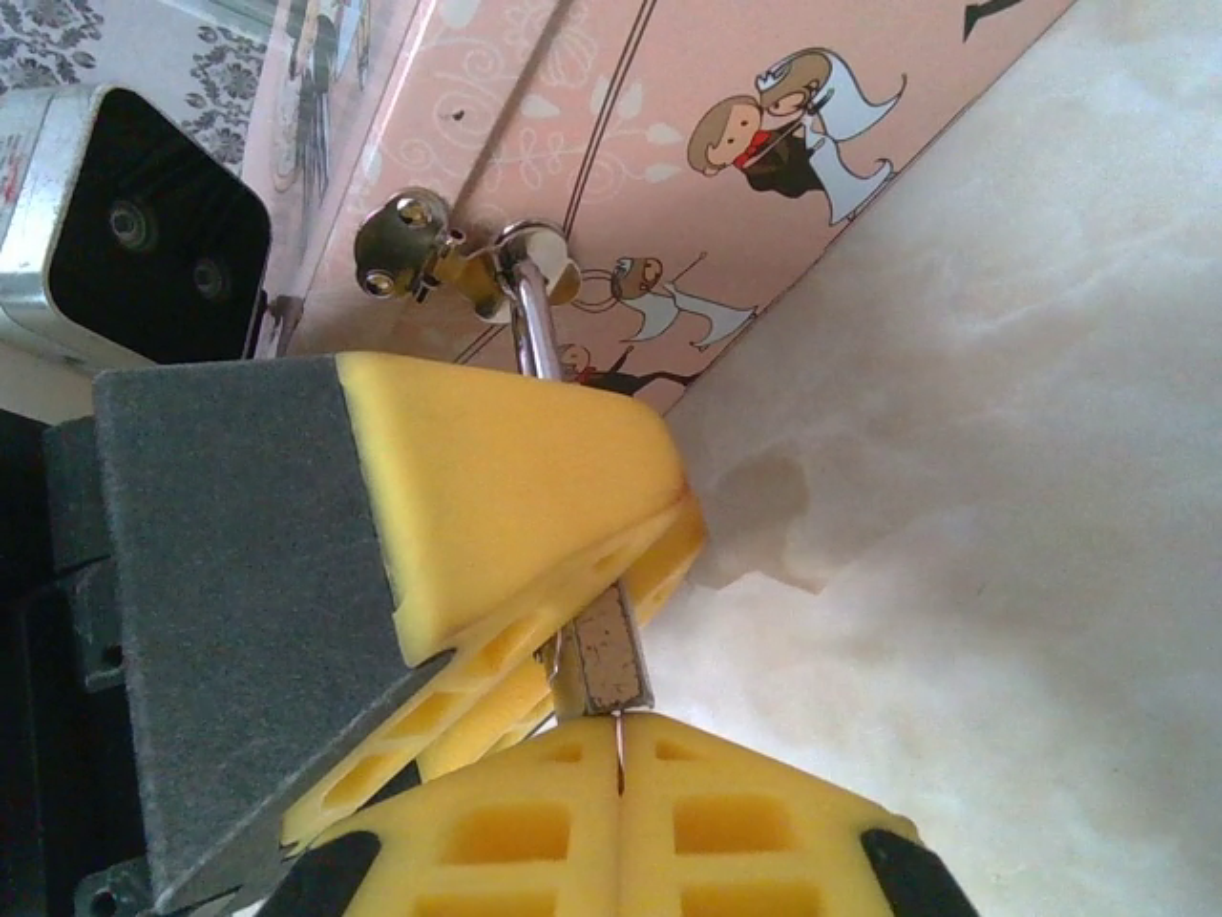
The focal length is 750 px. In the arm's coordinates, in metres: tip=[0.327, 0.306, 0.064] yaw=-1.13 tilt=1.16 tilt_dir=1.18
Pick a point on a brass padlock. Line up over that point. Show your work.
Brass padlock: pixel (608, 650)
Going straight down, the gripper lands at: (616, 750)
Gap right in the picture ≈ 0.003 m
Gap up in the picture ≈ 0.012 m
Picture right, in the arm's axes = (cos(yaw), sin(yaw)) = (cos(-1.13), sin(-1.13)) = (0.427, -0.904)
Picture up, in the arm's axes = (-sin(yaw), cos(yaw)) = (0.904, 0.427)
Move = gap right * picture right + gap up * picture up = 0.003 * (0.427, -0.904) + 0.012 * (0.904, 0.427) = (0.012, 0.002) m
New position = tip + move = (0.327, 0.306) + (0.012, 0.002) = (0.339, 0.308) m
Distance to move = sqrt(0.012^2 + 0.002^2) = 0.012 m
Lined up before the move (within 0.02 m)? 0.012 < 0.02, so yes
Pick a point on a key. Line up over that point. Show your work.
Key: pixel (619, 736)
Going straight down, the gripper lands at: (616, 750)
Gap right in the picture ≈ 0.011 m
Gap up in the picture ≈ 0.002 m
Picture right, in the arm's axes = (cos(yaw), sin(yaw)) = (cos(-1.13), sin(-1.13)) = (0.427, -0.904)
Picture up, in the arm's axes = (-sin(yaw), cos(yaw)) = (0.904, 0.427)
Move = gap right * picture right + gap up * picture up = 0.011 * (0.427, -0.904) + 0.002 * (0.904, 0.427) = (0.007, -0.009) m
New position = tip + move = (0.327, 0.306) + (0.007, -0.009) = (0.334, 0.297) m
Distance to move = sqrt(0.007^2 + (-0.009)^2) = 0.011 m
Lined up before the move (within 0.02 m)? 0.011 < 0.02, so yes
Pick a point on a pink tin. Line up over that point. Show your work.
Pink tin: pixel (764, 153)
Going straight down, the gripper lands at: (616, 750)
Gap right in the picture ≈ 0.012 m
Gap up in the picture ≈ 0.089 m
Picture right, in the arm's axes = (cos(yaw), sin(yaw)) = (cos(-1.13), sin(-1.13)) = (0.427, -0.904)
Picture up, in the arm's axes = (-sin(yaw), cos(yaw)) = (0.904, 0.427)
Move = gap right * picture right + gap up * picture up = 0.012 * (0.427, -0.904) + 0.089 * (0.904, 0.427) = (0.086, 0.027) m
New position = tip + move = (0.327, 0.306) + (0.086, 0.027) = (0.413, 0.333) m
Distance to move = sqrt(0.086^2 + 0.027^2) = 0.090 m
Lined up before the move (within 0.02 m)? 0.090 >= 0.02, so no
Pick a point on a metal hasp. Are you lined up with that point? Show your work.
Metal hasp: pixel (409, 241)
Going straight down, the gripper lands at: (616, 750)
Gap right in the picture ≈ -0.020 m
Gap up in the picture ≈ 0.075 m
Picture right, in the arm's axes = (cos(yaw), sin(yaw)) = (cos(-1.13), sin(-1.13)) = (0.427, -0.904)
Picture up, in the arm's axes = (-sin(yaw), cos(yaw)) = (0.904, 0.427)
Move = gap right * picture right + gap up * picture up = -0.020 * (0.427, -0.904) + 0.075 * (0.904, 0.427) = (0.059, 0.050) m
New position = tip + move = (0.327, 0.306) + (0.059, 0.050) = (0.386, 0.356) m
Distance to move = sqrt(0.059^2 + 0.050^2) = 0.077 m
Lined up (within 0.02 m)? 0.077 >= 0.02, so no
